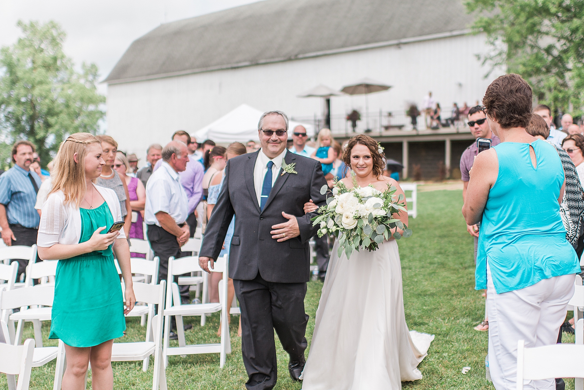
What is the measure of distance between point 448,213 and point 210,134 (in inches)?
293

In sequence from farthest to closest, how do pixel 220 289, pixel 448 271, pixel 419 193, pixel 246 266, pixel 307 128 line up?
1. pixel 419 193
2. pixel 307 128
3. pixel 448 271
4. pixel 220 289
5. pixel 246 266

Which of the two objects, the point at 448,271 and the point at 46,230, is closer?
the point at 46,230

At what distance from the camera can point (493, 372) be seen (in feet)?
10.6

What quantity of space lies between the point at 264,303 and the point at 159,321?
2.72ft

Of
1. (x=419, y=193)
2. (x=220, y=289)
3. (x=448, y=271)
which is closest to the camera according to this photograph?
(x=220, y=289)

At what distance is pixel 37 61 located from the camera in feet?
140

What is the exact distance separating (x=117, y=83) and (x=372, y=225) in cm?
4728

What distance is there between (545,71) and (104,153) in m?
19.7

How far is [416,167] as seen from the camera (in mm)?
31458

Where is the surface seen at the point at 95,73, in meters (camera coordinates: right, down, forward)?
(-15.43, -9.58, 45.67)

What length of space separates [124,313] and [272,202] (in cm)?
136

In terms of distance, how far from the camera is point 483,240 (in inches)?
128

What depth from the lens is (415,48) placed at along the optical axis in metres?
31.8

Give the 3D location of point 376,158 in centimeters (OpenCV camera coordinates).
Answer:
(73, -32, 485)

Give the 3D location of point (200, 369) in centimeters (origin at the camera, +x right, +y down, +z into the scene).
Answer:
(-87, 167, 543)

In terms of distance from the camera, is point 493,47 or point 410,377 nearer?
point 410,377

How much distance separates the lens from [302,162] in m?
4.59

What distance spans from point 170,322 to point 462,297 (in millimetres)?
3842

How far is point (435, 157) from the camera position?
32070mm

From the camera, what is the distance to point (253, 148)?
10501 mm

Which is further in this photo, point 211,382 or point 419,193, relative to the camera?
point 419,193

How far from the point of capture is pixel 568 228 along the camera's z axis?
433cm
